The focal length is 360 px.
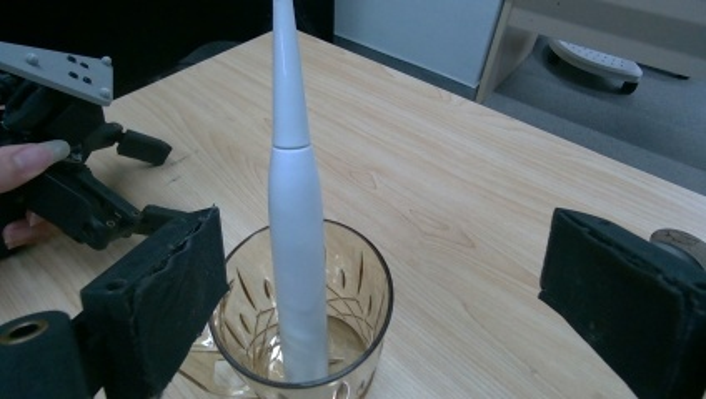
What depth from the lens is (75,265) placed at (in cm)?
26.9

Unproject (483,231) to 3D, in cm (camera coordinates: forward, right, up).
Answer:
(29.7, 10.9, -2.6)

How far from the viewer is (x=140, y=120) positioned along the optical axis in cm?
38.7

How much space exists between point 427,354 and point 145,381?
7.94 inches

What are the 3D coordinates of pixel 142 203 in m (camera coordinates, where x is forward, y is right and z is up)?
(0.311, -0.181, -0.003)

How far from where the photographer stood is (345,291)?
8.46 inches

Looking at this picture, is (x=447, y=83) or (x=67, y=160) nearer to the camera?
(x=67, y=160)

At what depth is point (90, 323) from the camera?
5.8 centimetres

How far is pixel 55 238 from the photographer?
0.28 m

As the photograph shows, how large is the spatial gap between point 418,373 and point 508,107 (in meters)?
1.35

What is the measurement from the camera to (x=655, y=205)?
0.32 metres

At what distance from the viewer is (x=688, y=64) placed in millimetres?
960

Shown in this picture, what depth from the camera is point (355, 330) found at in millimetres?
237

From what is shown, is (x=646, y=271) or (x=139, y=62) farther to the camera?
(x=139, y=62)

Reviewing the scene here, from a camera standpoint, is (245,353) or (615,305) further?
(245,353)

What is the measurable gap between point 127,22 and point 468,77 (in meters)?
1.20

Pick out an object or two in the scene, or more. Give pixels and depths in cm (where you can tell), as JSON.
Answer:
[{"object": "clear cut-glass tumbler", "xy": [250, 320]}, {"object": "white electric toothbrush", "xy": [295, 216], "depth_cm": 14.9}]

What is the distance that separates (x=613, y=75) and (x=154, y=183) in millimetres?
1697
